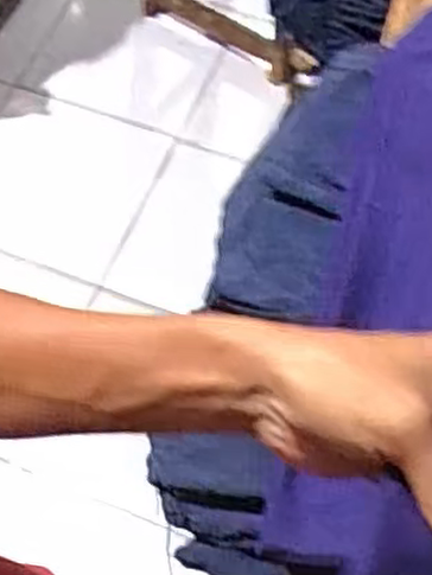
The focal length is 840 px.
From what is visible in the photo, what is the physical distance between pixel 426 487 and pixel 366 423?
0.033 m

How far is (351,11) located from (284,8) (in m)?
0.085

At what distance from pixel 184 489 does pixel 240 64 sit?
1599 millimetres

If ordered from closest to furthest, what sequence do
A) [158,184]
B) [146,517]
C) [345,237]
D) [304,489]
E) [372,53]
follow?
[304,489] < [345,237] < [372,53] < [146,517] < [158,184]

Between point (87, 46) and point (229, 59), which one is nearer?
point (229, 59)

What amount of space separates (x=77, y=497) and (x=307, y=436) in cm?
126.1

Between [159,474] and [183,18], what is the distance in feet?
5.649

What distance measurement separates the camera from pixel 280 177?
70.5 centimetres

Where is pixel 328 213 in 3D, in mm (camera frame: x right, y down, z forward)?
(89, -58, 682)

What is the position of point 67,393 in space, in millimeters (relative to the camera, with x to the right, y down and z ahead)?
(-70, 50, 390)

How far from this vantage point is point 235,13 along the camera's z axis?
223.3 centimetres

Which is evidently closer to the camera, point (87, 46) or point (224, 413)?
point (224, 413)

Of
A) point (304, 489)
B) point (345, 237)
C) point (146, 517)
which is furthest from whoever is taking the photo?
point (146, 517)

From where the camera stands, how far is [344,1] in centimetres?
109.5

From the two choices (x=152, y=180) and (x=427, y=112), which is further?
(x=152, y=180)

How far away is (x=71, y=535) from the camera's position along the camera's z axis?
4.929ft

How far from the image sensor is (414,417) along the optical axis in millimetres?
323

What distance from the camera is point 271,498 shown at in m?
0.581

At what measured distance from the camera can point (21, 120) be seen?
79.75 inches

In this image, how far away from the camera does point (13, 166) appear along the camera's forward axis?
2.032 metres

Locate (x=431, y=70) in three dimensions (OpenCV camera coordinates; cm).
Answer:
(17.5, -17.6, 71.3)

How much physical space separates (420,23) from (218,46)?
138.7 centimetres

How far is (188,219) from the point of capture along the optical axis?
197.7 centimetres
